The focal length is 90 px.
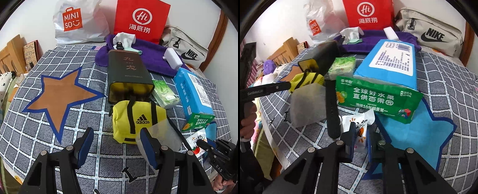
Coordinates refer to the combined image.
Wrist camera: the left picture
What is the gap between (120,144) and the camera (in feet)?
0.470

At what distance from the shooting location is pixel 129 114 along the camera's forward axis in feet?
0.510

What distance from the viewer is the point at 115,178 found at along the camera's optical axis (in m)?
0.106

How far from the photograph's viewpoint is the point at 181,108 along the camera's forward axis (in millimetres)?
215

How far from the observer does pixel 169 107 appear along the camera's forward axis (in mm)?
186

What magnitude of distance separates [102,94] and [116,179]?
0.164 meters

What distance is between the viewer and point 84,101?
18.1cm

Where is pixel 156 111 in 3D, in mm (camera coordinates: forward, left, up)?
(166, -69, -26)

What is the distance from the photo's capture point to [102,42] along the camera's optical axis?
37.8 cm

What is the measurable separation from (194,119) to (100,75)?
9.73 inches

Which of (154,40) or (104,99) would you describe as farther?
(154,40)

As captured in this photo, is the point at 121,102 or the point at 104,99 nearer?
the point at 121,102

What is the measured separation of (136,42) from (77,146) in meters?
0.442

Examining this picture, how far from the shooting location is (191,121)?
0.155m

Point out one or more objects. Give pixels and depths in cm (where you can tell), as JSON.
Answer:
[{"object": "packet", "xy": [197, 137]}, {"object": "grey sponge", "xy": [163, 135], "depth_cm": 14.4}, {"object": "Nike bag", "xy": [187, 50], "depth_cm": 36.2}, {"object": "small green tissue pack", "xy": [165, 93], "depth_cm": 20.3}, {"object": "purple towel", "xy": [151, 61]}, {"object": "dark green tin", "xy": [127, 72], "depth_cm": 16.1}]

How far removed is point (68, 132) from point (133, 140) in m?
0.111

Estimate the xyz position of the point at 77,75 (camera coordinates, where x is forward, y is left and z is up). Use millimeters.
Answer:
(221, 103, 56)

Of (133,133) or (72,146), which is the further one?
(133,133)
